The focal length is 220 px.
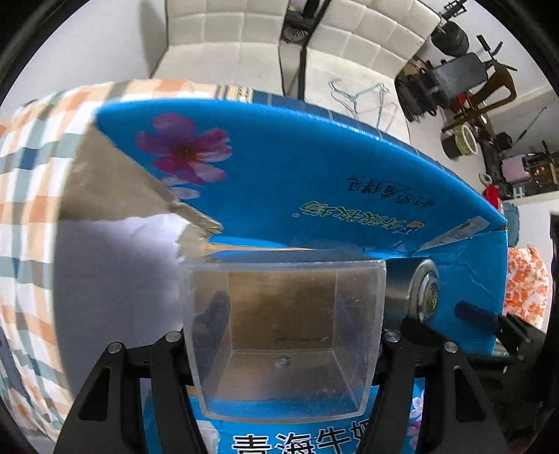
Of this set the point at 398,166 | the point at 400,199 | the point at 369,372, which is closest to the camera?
the point at 369,372

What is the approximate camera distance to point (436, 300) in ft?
0.49

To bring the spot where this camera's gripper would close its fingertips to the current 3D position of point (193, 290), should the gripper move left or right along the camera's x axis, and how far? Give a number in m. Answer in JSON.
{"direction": "left", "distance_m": 0.032}

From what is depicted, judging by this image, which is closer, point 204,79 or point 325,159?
point 325,159

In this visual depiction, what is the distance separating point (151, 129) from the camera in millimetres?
70

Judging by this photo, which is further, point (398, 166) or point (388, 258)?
point (388, 258)

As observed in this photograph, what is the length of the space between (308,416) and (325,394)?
0.64 inches

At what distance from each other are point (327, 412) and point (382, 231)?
13.4cm

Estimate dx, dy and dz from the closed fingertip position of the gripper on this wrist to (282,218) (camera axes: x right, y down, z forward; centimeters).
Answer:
(0.2, -4.7, 1.3)

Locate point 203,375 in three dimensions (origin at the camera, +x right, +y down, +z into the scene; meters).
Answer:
(-0.031, 0.055, 0.069)

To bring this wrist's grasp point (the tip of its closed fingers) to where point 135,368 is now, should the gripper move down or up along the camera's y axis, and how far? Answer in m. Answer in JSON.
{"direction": "down", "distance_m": 0.018}

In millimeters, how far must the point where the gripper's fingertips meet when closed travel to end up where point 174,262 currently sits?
79

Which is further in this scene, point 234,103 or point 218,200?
point 218,200

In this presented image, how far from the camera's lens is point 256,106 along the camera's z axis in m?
0.07

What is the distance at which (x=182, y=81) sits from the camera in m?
0.17

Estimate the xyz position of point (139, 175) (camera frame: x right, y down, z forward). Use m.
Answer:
(-0.074, -0.033, 0.092)

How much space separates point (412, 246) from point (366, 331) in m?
0.15

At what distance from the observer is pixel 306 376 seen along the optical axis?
93mm

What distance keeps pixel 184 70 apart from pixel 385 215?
2.326 ft

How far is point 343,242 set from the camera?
177mm

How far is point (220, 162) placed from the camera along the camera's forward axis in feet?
0.31

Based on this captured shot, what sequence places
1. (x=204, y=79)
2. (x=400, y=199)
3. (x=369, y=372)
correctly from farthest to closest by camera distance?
(x=204, y=79) > (x=400, y=199) > (x=369, y=372)

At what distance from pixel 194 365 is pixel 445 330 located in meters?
0.24

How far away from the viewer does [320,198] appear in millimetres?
121

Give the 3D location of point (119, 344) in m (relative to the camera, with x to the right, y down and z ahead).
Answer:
(-0.069, 0.046, 0.064)

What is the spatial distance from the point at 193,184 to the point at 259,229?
6.4 centimetres

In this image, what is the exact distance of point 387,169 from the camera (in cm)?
9.4
